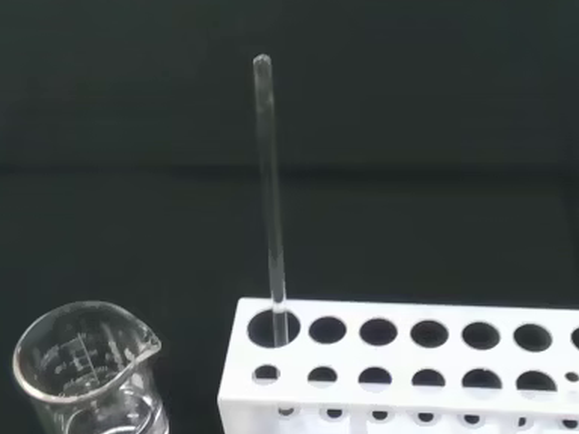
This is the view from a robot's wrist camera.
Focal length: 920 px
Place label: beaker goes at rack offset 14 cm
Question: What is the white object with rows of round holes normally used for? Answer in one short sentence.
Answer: It is normally used for holding test tubes upright.

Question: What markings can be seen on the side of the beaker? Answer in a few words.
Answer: Pale printed measuring lines

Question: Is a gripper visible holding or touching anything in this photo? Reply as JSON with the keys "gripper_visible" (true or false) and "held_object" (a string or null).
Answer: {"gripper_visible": false, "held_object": null}

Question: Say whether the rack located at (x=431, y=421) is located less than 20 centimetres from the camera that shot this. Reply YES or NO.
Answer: NO.

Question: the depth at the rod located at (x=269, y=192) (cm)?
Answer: Around 50.7 centimetres.

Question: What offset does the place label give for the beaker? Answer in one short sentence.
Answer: The label gives an offset of 14 cm.

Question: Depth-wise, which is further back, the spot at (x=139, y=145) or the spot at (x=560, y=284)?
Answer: The spot at (x=139, y=145).

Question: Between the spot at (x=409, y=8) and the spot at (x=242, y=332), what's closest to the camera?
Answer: The spot at (x=242, y=332).

